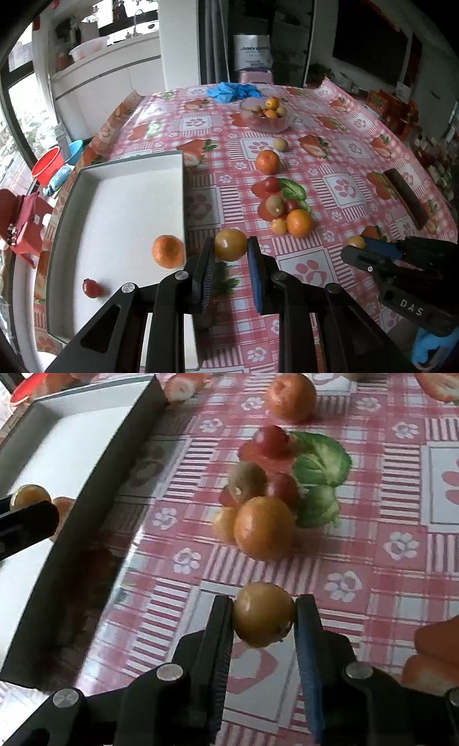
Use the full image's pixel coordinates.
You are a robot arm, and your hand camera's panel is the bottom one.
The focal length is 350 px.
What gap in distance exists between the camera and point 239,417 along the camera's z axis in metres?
0.268

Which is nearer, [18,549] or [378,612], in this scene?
[18,549]

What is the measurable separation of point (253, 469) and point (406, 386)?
0.505 ft

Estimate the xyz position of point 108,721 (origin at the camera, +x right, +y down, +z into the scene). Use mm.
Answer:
(-28, 37, 70)

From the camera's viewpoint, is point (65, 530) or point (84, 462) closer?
point (65, 530)

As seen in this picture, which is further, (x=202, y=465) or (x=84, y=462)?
(x=84, y=462)

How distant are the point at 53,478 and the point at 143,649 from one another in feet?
0.712

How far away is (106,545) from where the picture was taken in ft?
0.818

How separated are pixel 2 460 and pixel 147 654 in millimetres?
322

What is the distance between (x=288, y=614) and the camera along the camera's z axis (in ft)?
0.366

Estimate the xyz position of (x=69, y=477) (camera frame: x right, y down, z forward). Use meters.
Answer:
(-0.157, -0.075, 0.304)

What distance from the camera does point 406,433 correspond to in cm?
20.8

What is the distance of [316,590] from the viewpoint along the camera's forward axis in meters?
0.181

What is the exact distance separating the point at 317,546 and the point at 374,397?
0.139 meters

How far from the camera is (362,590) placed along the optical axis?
173 millimetres

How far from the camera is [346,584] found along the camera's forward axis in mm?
177

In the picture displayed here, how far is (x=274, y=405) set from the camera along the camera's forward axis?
232mm
